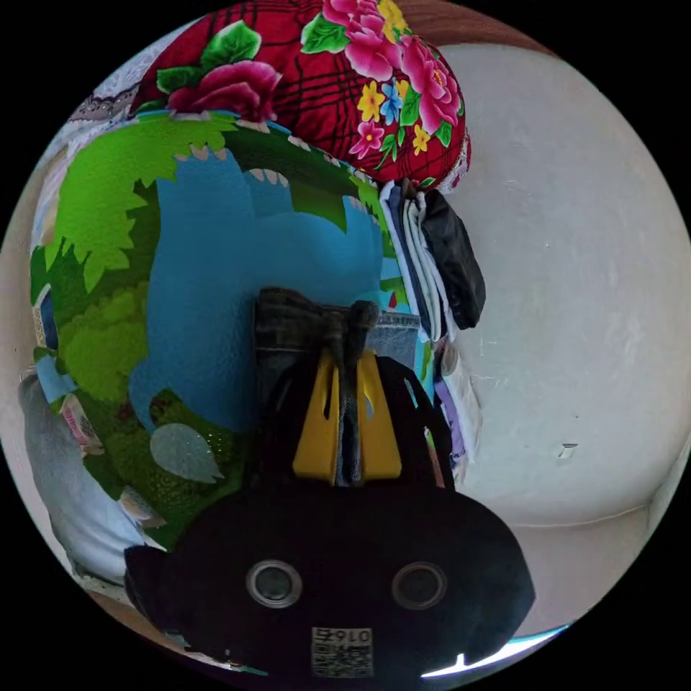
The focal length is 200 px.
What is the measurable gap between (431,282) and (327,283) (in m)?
0.279

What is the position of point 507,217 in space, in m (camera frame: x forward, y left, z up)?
(0.520, -0.616, 0.514)

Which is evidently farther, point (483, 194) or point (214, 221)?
point (483, 194)

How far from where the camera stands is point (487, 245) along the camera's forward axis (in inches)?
24.54

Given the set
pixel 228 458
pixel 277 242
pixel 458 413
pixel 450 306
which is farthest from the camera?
pixel 458 413

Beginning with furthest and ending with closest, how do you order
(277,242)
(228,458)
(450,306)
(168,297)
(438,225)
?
(450,306), (438,225), (277,242), (228,458), (168,297)

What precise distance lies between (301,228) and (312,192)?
2.78 inches

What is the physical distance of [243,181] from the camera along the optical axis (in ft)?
0.492

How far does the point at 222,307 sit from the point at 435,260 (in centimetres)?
43.3

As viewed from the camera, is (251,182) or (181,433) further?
(251,182)

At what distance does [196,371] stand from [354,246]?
290 mm

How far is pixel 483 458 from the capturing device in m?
1.020

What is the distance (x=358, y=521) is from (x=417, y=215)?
493mm

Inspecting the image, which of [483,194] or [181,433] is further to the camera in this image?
[483,194]

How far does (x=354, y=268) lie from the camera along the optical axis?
0.309m

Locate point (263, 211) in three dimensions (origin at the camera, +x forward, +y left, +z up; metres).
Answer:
(0.175, 0.090, 0.149)

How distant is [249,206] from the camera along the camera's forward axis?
16.2cm

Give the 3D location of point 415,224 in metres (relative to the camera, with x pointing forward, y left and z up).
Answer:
(0.380, -0.151, 0.278)

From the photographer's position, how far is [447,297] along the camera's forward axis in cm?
44.4

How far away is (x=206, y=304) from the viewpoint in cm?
14.3

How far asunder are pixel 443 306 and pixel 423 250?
14.0 cm

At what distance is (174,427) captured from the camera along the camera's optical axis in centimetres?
12.0

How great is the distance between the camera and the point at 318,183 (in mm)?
237
